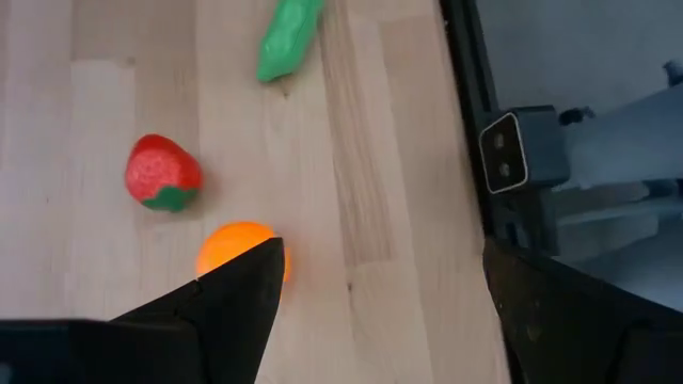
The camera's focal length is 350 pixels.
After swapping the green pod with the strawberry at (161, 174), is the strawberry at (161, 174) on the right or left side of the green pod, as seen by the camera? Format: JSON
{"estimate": "right"}
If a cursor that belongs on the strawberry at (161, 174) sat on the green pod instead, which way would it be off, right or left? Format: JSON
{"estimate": "right"}
